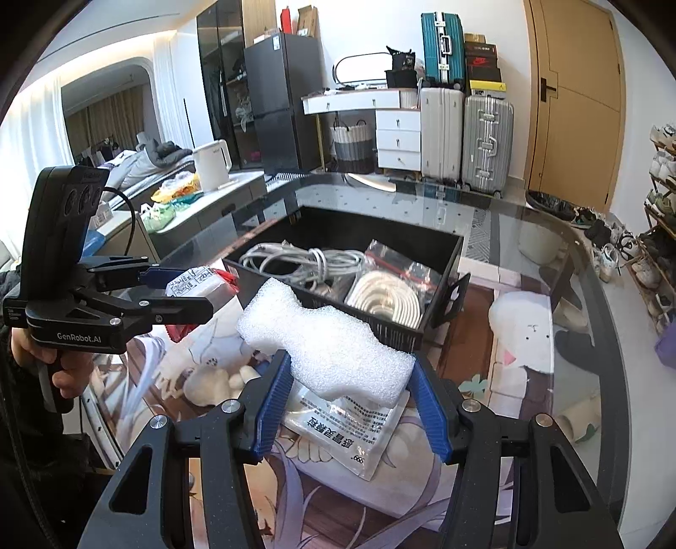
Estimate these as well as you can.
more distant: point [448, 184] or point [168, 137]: point [168, 137]
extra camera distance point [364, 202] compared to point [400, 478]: 0.35 m
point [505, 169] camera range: 1.40 m
